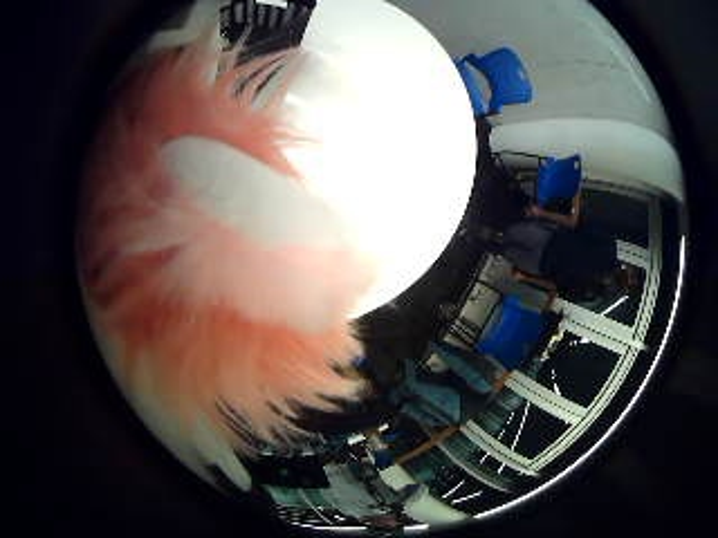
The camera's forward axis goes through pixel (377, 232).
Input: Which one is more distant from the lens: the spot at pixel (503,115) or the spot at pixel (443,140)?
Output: the spot at pixel (503,115)
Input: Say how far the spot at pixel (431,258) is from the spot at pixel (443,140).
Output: about 0.38 meters
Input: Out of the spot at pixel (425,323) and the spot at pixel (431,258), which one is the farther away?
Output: the spot at pixel (425,323)
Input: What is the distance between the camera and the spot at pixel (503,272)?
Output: about 2.08 meters
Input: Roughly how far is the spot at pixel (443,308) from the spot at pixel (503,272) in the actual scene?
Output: about 1.12 meters
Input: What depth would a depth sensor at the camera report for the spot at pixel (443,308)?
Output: about 1.88 meters
